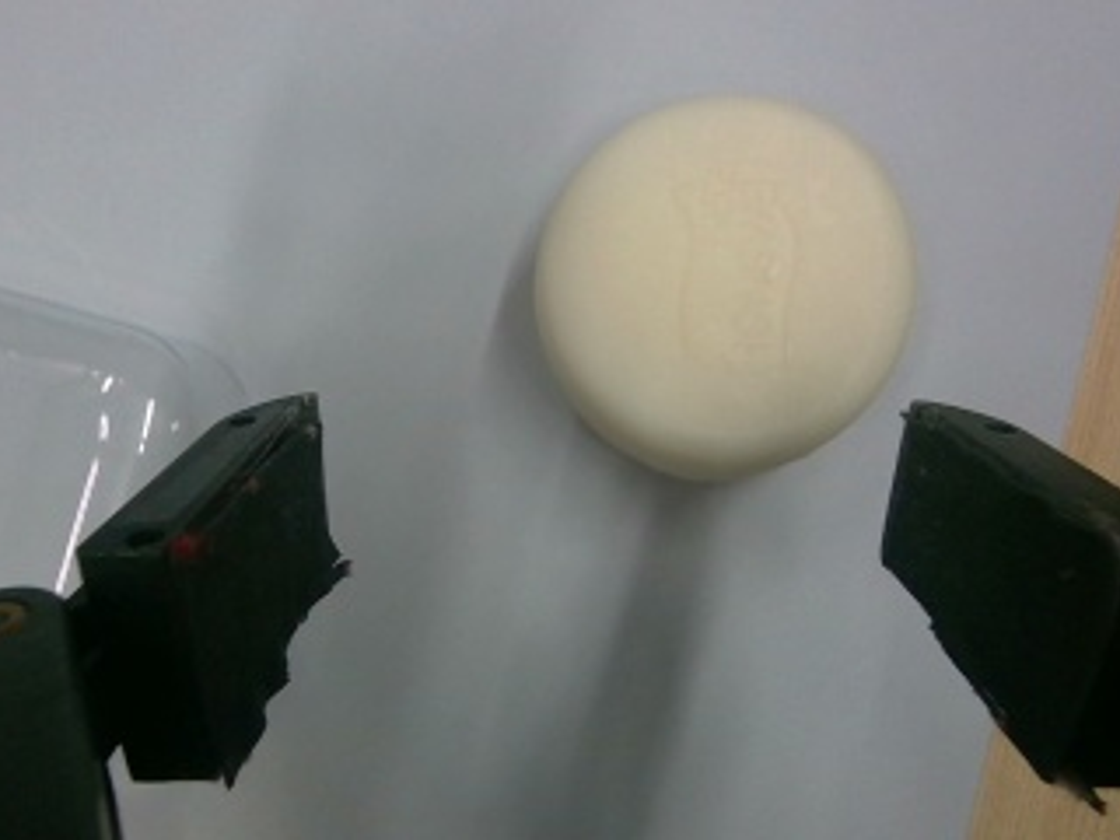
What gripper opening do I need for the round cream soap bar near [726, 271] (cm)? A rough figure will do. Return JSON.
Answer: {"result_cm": 6}
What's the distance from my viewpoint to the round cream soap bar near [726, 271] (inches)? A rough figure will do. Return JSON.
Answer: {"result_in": 5}
